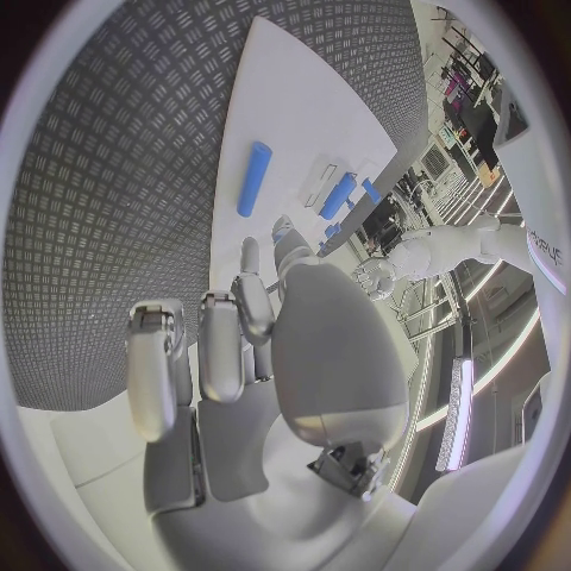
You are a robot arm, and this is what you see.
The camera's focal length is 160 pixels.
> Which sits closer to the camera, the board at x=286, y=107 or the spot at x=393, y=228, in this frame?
the board at x=286, y=107
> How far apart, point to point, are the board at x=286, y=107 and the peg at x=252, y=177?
4.9 centimeters
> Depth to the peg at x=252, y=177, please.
10.5 centimeters
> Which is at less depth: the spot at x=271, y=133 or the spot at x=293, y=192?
the spot at x=271, y=133
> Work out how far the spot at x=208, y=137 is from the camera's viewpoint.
7.7 centimeters
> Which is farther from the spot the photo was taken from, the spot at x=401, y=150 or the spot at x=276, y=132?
the spot at x=401, y=150
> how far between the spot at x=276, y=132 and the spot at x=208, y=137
5.1 centimeters
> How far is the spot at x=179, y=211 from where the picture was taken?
10.2 centimeters
